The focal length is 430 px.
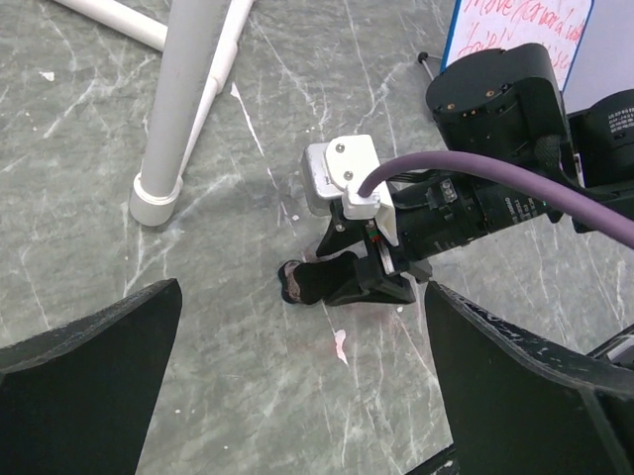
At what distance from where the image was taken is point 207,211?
395mm

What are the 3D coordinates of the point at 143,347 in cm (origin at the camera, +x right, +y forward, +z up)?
(-4.8, 11.8, -3.1)

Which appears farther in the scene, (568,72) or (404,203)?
(568,72)

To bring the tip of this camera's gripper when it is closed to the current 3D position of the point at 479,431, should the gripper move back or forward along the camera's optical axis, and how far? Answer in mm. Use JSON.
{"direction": "back", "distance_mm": 52}

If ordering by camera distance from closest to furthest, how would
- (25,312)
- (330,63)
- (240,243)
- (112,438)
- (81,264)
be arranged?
(112,438) < (25,312) < (81,264) < (240,243) < (330,63)

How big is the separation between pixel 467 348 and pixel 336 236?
0.277 meters

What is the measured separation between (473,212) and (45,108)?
364 mm

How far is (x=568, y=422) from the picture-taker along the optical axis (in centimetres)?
6.3

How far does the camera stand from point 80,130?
1.233 feet

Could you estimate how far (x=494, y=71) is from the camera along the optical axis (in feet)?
0.777

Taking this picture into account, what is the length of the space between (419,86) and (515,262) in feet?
0.975

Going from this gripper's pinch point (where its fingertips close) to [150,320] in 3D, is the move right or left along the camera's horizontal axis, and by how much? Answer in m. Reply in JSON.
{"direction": "left", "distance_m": 0.043}

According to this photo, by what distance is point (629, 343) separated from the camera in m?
0.585

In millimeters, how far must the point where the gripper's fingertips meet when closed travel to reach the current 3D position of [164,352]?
49

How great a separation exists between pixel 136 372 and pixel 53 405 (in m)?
0.036

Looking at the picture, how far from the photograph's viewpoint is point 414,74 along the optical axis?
65.9 cm

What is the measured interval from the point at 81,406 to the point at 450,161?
0.174 meters

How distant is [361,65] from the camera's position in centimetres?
60.6

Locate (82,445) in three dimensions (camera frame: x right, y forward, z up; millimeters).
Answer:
(-49, 88, -44)

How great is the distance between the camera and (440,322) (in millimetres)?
129

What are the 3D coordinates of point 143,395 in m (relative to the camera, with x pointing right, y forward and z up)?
(-0.048, 0.119, -0.044)

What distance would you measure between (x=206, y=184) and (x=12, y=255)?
0.543ft

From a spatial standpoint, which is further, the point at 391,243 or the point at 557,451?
the point at 391,243

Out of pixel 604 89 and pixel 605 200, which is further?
pixel 604 89

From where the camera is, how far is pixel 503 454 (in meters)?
0.085

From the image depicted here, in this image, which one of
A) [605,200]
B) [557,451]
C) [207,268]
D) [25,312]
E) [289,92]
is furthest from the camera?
[289,92]

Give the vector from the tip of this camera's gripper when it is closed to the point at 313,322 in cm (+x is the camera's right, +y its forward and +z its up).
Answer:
(0.2, 24.3, -5.9)
